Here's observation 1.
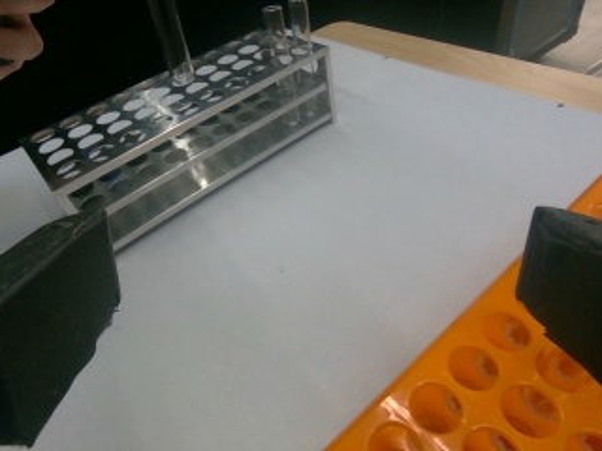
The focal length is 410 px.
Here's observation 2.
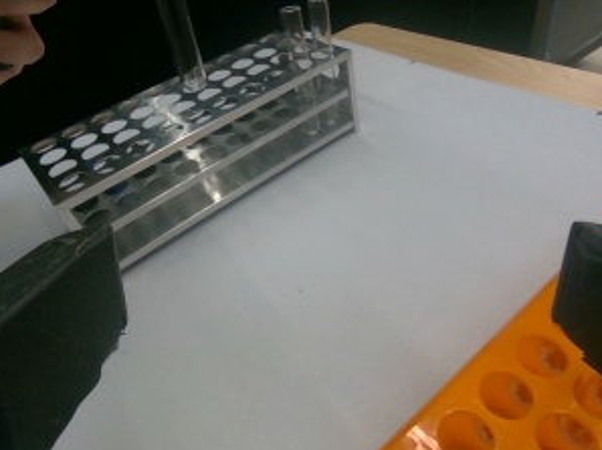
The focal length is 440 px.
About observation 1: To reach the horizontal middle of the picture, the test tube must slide right.
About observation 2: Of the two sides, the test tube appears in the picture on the left.
